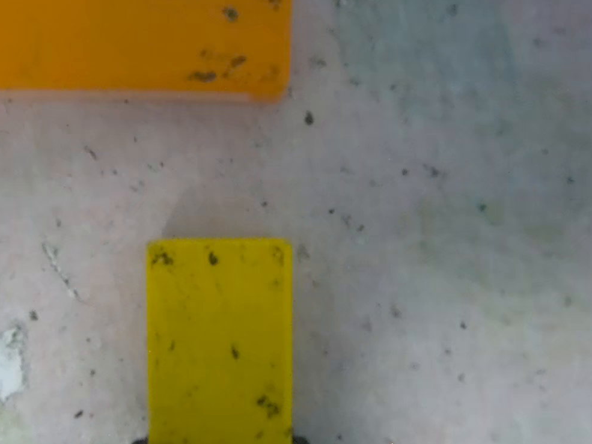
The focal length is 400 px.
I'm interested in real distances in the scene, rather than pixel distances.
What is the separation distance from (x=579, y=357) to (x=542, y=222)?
0.097 ft

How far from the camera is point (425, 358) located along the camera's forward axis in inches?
3.99

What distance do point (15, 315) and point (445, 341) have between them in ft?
0.34

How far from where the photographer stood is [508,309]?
10.3 centimetres

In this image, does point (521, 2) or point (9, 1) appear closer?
point (9, 1)

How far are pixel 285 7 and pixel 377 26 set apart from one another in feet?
0.08

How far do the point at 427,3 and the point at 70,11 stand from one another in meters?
0.08

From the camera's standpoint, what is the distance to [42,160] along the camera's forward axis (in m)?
0.09

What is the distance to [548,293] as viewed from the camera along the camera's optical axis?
0.10 metres

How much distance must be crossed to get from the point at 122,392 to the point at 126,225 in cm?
3.9

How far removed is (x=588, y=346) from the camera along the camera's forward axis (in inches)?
4.14

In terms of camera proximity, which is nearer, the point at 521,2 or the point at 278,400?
the point at 278,400

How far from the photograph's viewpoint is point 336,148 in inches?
3.78

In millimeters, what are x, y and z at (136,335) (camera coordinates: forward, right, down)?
(93, -39, 26)

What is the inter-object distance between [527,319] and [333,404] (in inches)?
1.83

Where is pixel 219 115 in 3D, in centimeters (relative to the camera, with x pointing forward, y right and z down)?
(9.2, -1.8, -2.3)

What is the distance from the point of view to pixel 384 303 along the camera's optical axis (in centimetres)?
9.9

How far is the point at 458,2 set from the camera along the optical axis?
0.10m

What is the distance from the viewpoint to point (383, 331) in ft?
0.33

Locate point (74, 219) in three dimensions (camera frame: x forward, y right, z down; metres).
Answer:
(0.089, -0.053, -0.001)
